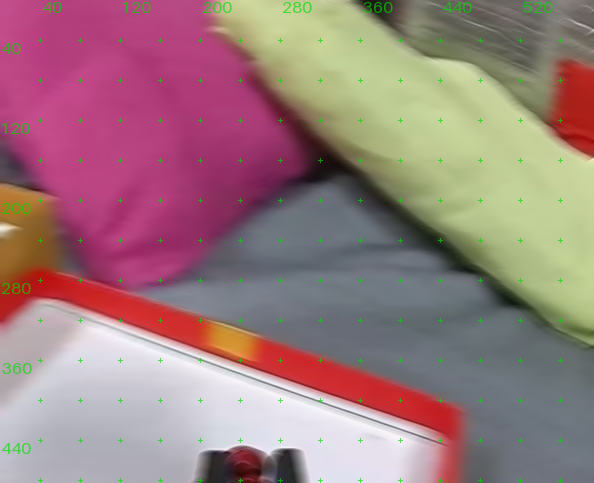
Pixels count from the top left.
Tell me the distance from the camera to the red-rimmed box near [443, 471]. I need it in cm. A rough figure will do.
~22cm
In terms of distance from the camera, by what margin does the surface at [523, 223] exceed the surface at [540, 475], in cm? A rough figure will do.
~12cm
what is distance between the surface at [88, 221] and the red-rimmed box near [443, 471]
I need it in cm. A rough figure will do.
~27cm
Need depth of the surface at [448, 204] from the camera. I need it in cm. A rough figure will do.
~40cm
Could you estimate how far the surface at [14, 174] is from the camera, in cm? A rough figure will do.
~40cm
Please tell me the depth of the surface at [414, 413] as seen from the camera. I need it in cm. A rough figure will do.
~24cm
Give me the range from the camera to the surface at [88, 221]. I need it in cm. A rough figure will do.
~33cm
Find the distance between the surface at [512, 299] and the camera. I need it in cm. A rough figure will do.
~42cm
